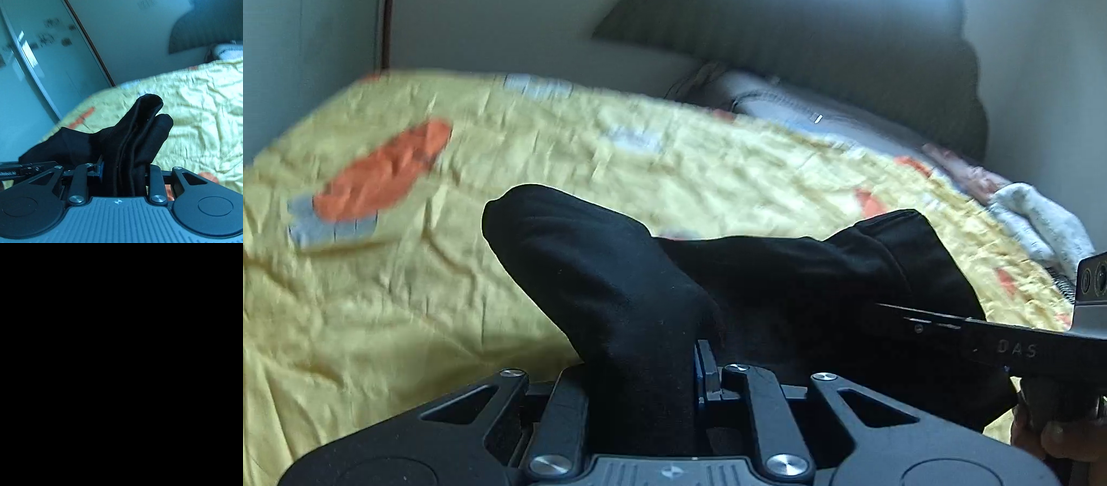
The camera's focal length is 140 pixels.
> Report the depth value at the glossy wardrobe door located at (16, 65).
77.3 centimetres
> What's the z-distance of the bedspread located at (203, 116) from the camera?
24.2 centimetres
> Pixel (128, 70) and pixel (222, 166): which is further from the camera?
pixel (128, 70)
